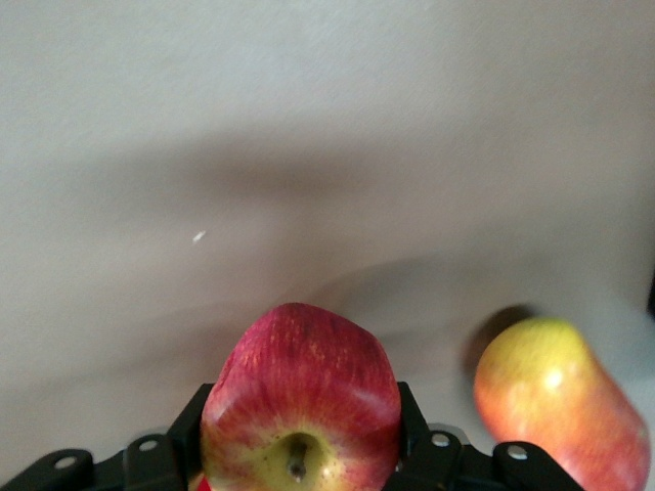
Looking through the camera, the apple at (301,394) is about 118 mm away.
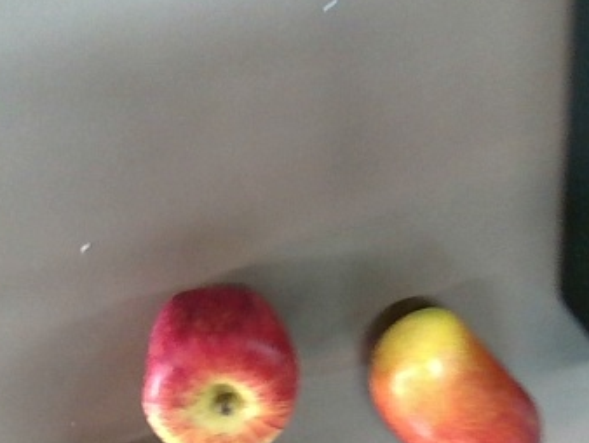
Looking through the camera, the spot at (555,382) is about 368 mm away.
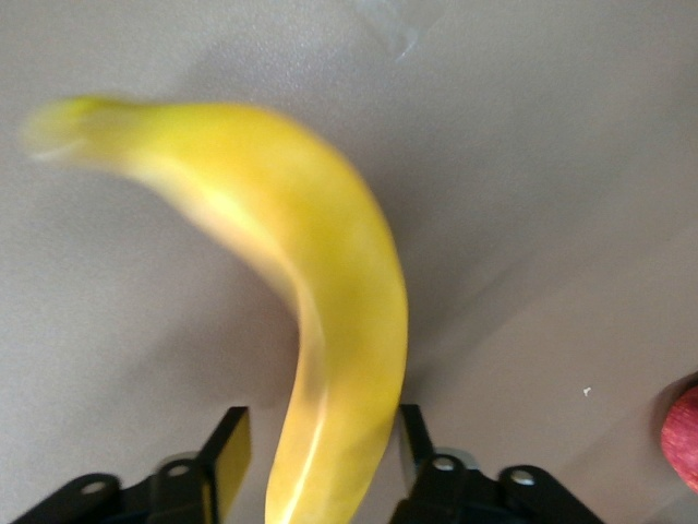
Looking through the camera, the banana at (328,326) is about 123 mm away.
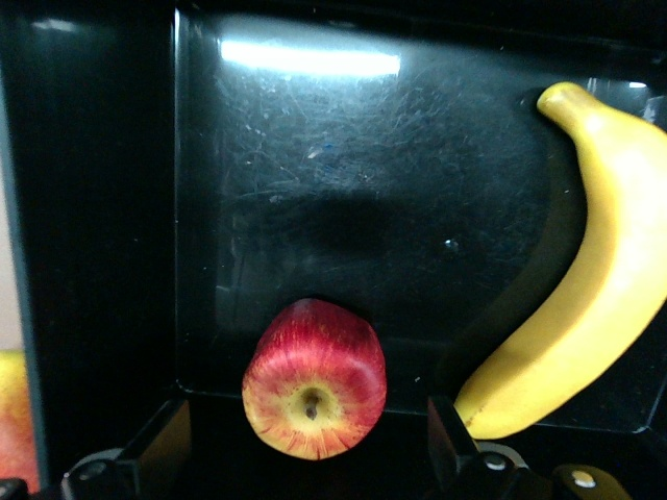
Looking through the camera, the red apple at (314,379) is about 173 mm away.
